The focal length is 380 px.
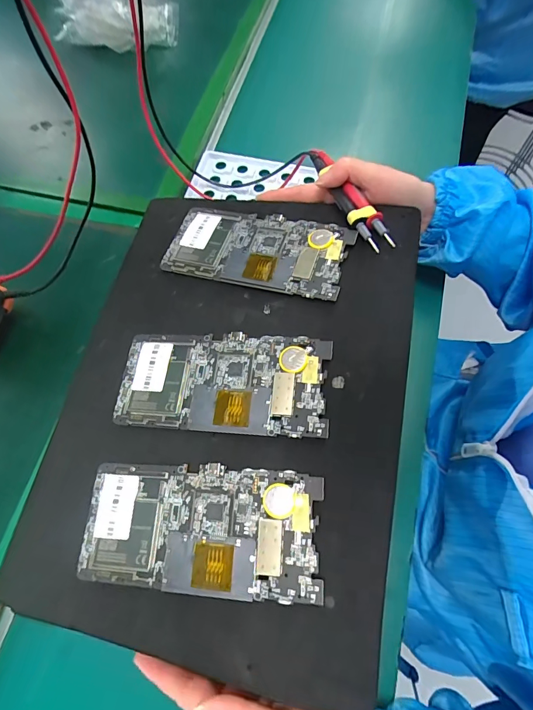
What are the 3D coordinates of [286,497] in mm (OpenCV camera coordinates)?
(13, 89, 238)

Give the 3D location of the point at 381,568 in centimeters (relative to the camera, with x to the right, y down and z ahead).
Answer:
(6.7, 12.4, 22.2)

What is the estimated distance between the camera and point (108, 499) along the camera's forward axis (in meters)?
0.26

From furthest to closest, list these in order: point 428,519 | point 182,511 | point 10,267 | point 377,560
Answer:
point 10,267 > point 428,519 > point 182,511 > point 377,560

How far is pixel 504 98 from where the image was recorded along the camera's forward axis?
78.3cm

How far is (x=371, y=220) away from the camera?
30.6 centimetres

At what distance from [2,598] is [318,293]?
0.992ft

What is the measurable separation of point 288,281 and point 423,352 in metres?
0.17

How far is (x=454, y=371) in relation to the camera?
46.1 cm

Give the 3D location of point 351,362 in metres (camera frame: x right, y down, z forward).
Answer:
(0.060, 0.006, 0.272)

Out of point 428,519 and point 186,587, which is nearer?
point 186,587

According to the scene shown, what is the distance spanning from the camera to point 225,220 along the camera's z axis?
34.5 centimetres

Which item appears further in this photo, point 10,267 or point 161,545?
point 10,267

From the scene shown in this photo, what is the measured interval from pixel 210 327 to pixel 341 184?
0.541 feet

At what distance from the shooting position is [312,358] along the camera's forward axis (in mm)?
270

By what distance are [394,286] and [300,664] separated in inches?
9.83

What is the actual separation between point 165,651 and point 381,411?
0.20 metres

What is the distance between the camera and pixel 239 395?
0.27 m

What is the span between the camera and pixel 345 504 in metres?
0.23

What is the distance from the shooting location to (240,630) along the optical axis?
22.4 centimetres

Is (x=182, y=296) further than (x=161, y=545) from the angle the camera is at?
Yes

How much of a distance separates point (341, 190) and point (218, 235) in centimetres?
11.2

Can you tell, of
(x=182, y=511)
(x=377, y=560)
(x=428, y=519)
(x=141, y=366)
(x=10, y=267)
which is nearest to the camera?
(x=377, y=560)
